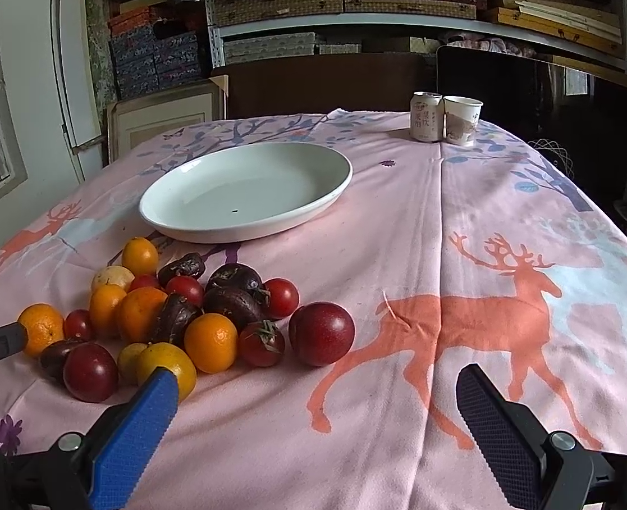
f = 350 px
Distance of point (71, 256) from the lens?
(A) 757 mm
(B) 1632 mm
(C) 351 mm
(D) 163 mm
C
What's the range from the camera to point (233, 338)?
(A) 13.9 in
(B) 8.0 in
B
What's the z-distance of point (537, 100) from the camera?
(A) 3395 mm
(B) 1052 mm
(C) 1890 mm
B
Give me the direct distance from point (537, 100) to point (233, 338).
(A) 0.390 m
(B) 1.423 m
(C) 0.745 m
B
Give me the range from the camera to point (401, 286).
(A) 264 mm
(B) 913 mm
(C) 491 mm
A
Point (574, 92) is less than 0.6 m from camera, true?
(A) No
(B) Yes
A
